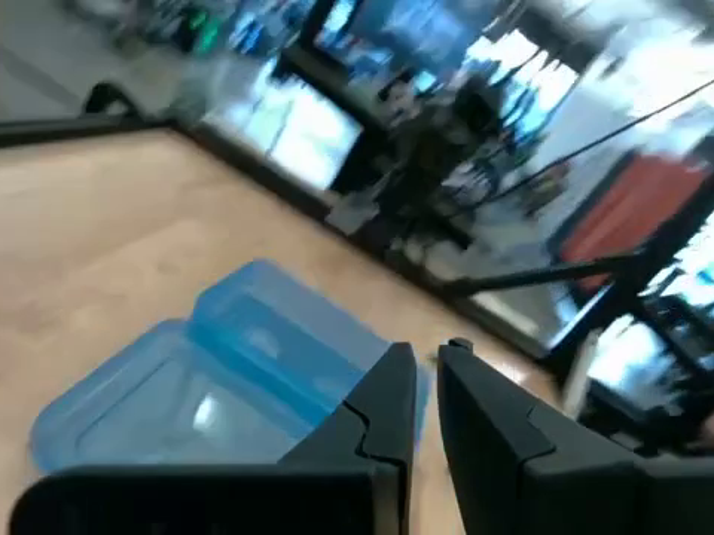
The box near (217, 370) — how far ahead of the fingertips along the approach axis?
24.2 cm.
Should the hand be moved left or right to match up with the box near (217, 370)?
Left.
